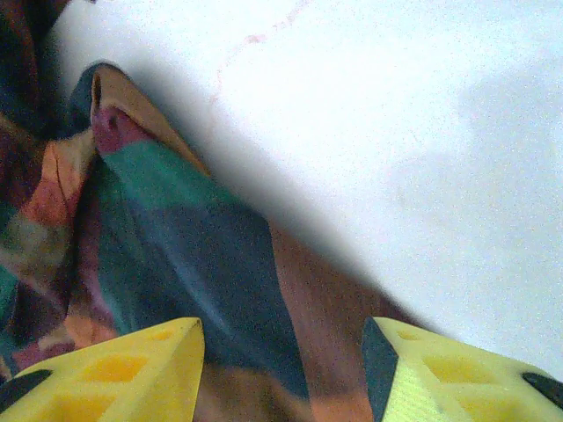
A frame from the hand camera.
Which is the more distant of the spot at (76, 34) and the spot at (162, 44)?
The spot at (76, 34)
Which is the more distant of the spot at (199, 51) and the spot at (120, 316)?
The spot at (120, 316)
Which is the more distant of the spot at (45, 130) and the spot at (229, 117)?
The spot at (45, 130)
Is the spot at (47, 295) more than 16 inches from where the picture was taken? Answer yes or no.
No
